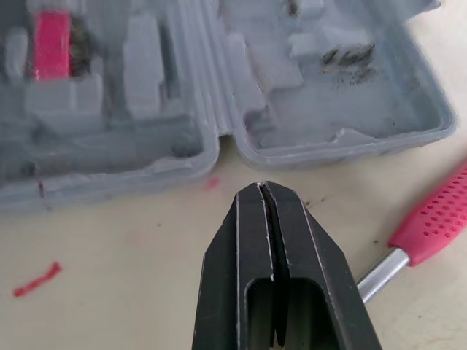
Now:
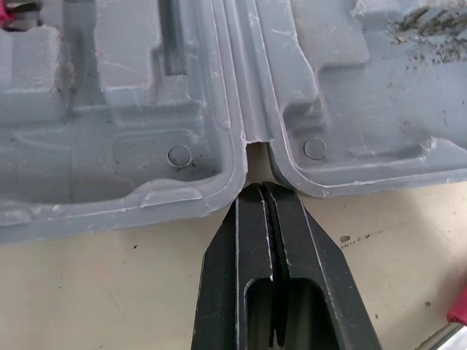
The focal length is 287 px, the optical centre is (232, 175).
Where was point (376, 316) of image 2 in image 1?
hidden
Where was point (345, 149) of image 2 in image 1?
[292, 141]
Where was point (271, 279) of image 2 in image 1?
on the gripper
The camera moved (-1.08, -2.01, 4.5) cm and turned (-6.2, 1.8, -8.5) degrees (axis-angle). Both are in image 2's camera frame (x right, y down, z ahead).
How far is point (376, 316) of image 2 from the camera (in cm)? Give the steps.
Same point in image 1: hidden, so can't triangulate
Depth by eye ~ 9.8 cm
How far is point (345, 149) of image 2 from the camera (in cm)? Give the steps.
Same point in image 1: (292, 141)
Lens distortion: small
Corrected for the turn = (292, 141) rotated by (6.2, -1.8, 8.5) degrees = (290, 118)
Disparity in x = 290 - 345 = -55 px
Pixels from centre = 290 - 232 = 58 px
Depth = (focal length * move right - pixels from centre * move ahead) / disparity = (287 * (-1.08) - 58 * 4.5) / (-55) = (-309.96 - 261) / (-55) = -570.96 / (-55) = 10.4 cm
